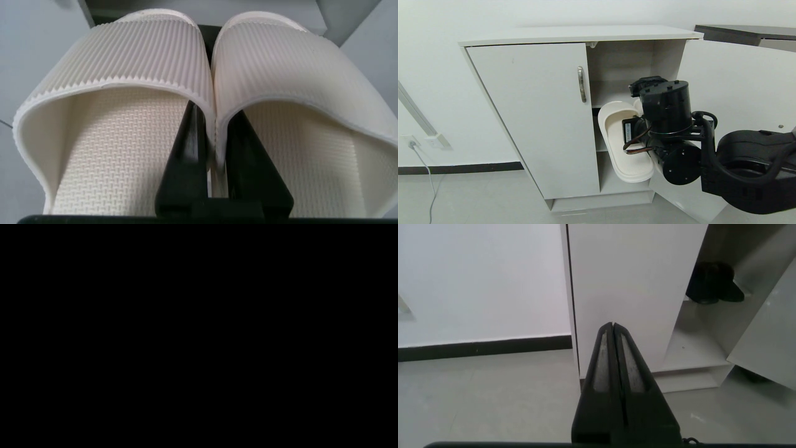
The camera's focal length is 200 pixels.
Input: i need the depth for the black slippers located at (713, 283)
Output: 524 millimeters.
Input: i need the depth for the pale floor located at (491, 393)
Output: 677 millimeters.
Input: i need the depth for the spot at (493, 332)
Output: 735 millimeters.
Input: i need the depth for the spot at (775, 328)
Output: 480 millimeters.
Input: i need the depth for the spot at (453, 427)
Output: 596 millimeters.
